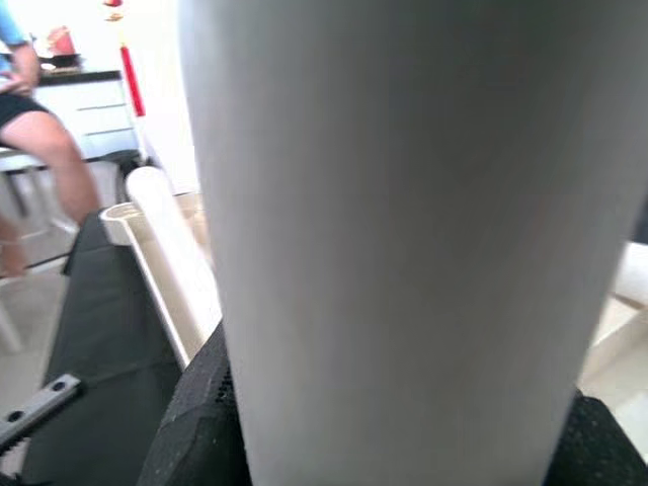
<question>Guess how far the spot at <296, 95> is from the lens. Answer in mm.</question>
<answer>42 mm</answer>
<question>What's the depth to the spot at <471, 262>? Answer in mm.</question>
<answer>46 mm</answer>
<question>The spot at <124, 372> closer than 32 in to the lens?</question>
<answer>Yep</answer>
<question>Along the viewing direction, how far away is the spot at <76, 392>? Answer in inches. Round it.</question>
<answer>8 in</answer>
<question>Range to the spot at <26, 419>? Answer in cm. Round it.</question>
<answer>19 cm</answer>
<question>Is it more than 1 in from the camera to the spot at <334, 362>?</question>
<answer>Yep</answer>
